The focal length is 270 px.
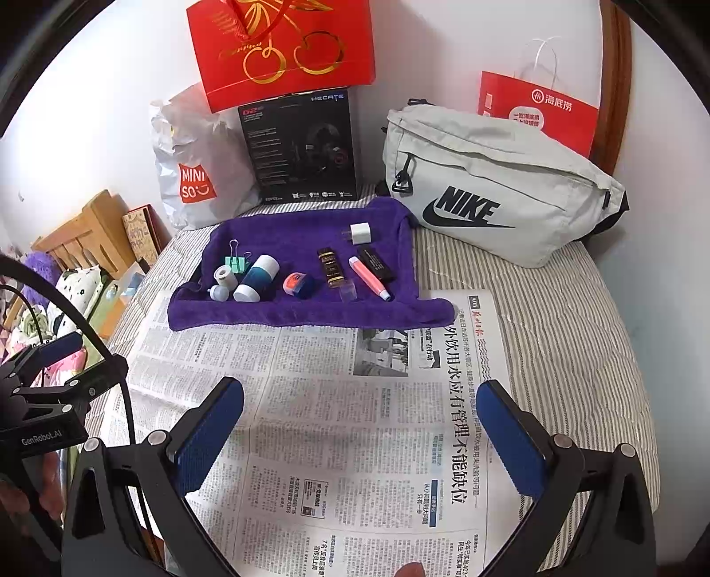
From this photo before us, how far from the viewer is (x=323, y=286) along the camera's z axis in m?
0.38

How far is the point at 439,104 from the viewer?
0.42 m

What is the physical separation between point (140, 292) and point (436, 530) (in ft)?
2.02

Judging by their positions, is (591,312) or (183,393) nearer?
(183,393)

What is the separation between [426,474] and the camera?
0.22 metres

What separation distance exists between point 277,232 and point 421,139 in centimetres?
29.2

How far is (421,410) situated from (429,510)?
0.10 metres

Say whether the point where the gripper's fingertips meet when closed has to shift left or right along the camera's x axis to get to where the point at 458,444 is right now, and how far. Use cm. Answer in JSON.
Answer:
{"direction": "right", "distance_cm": 9.4}

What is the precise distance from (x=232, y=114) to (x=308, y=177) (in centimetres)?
23.2

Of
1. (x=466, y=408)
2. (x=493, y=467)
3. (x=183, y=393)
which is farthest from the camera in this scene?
(x=183, y=393)

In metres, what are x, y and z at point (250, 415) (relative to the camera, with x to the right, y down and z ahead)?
(-0.121, 0.124, 0.263)

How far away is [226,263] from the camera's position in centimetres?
40.9

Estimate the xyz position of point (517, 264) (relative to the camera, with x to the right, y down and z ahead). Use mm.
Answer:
(250, -60, 383)

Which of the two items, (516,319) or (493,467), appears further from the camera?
(516,319)

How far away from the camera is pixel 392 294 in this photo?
14.01 inches

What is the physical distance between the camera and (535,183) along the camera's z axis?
0.979ft

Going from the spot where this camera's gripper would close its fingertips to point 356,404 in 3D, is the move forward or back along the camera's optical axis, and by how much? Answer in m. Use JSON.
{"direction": "forward", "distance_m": 0.141}

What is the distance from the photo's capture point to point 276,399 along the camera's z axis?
0.28 metres

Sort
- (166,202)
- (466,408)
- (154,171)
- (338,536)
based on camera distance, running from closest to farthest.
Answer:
(338,536) → (466,408) → (166,202) → (154,171)

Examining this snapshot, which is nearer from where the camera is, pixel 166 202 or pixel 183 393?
pixel 183 393

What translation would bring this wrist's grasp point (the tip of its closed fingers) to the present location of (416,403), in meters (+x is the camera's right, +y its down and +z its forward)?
(0.056, 0.069, 0.136)

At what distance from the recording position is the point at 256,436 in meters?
0.25

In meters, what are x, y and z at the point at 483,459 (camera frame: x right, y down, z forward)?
(0.120, 0.155, 0.216)

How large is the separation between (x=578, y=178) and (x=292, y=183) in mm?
511

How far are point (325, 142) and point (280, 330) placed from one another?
0.34 m

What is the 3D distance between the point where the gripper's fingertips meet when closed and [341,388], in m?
0.17

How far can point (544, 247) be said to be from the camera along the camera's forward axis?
33.8 cm
